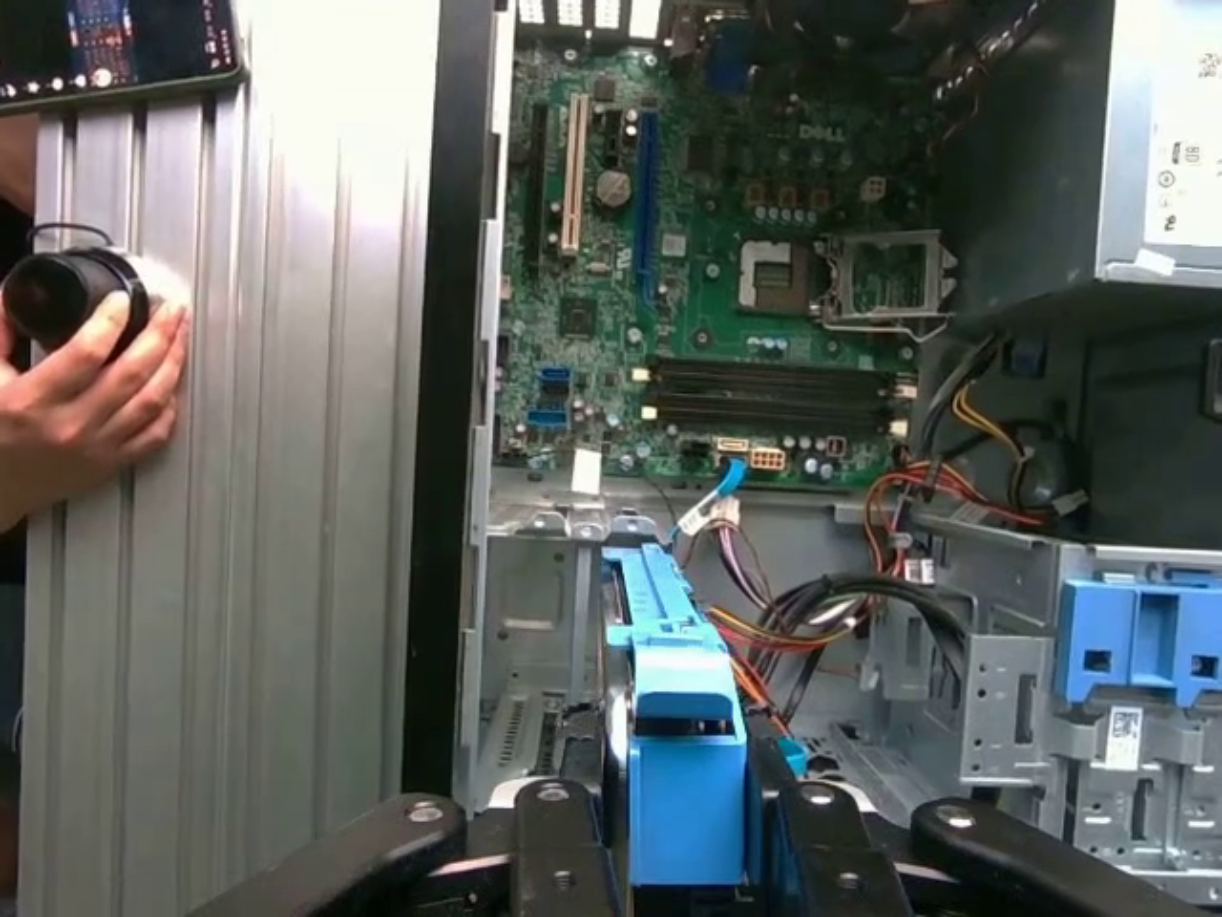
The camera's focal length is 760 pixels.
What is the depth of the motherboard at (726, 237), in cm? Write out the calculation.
True size ~ 23.3 cm
Opposite edges: (713, 476), (737, 65)
Apparent size = sqrt((737 - 713)**2 + (476 - 65)**2) = 412 px
Depth = focal length * true size / apparent size = 760 * 23.3 / 412 = 43.0 cm
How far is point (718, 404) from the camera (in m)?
0.429
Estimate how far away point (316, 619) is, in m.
0.446
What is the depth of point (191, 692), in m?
0.446
